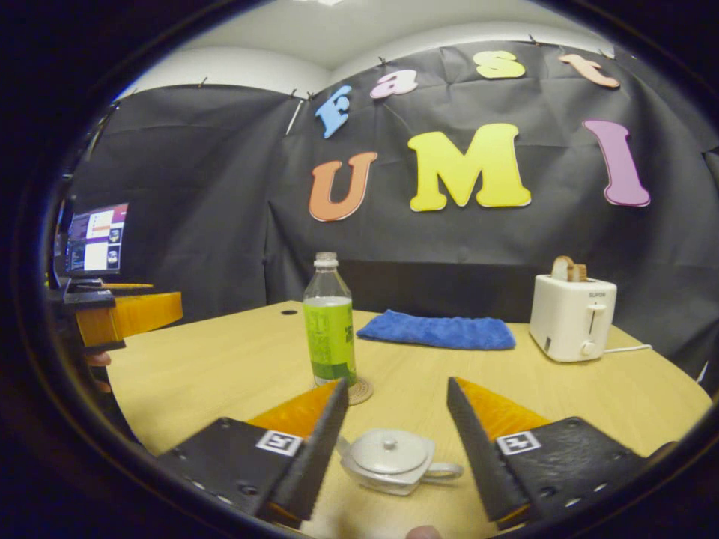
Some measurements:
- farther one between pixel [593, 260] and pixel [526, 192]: pixel [526, 192]
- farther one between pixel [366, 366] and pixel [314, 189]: pixel [314, 189]
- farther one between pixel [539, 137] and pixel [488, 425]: pixel [539, 137]
